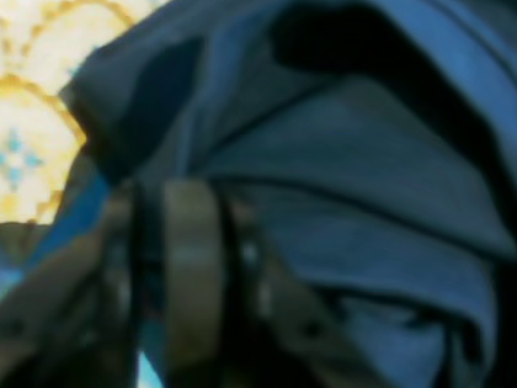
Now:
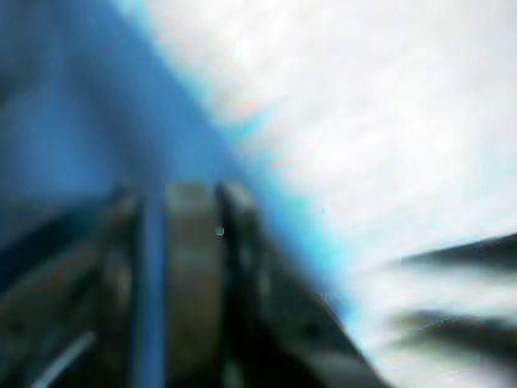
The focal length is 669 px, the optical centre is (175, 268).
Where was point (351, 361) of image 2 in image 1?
on the gripper
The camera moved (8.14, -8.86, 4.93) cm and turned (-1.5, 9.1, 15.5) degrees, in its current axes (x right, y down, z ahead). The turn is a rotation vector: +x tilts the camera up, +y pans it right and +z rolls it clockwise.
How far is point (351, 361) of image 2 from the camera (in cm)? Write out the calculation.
Match in image 1: it moves with the camera, so can't triangulate
Estimated depth ≈ 7.9 cm
